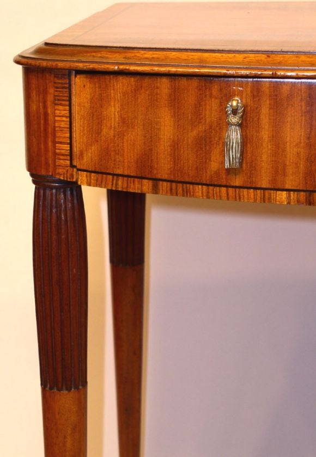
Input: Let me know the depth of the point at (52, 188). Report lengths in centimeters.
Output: About 122.0 cm
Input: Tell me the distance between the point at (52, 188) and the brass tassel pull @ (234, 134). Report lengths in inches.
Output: About 8.4 in
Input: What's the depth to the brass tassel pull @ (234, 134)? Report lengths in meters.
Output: About 1.114 m
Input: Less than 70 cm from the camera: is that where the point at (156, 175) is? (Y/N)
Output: N
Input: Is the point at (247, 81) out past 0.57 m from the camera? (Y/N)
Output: Y
